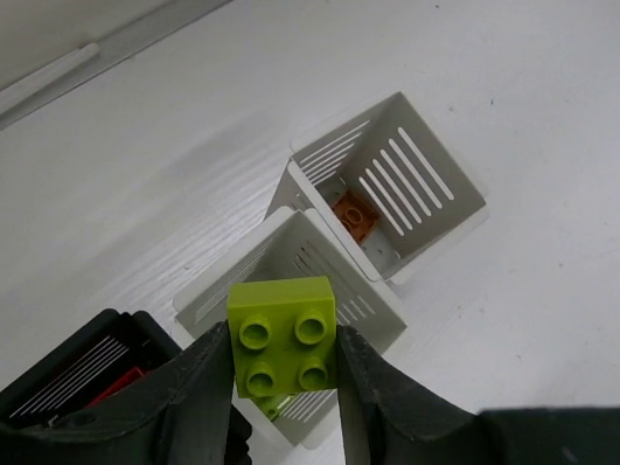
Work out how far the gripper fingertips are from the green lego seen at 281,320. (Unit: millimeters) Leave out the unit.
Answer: 16
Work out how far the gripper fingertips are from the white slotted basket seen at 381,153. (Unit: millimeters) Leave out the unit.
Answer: 171
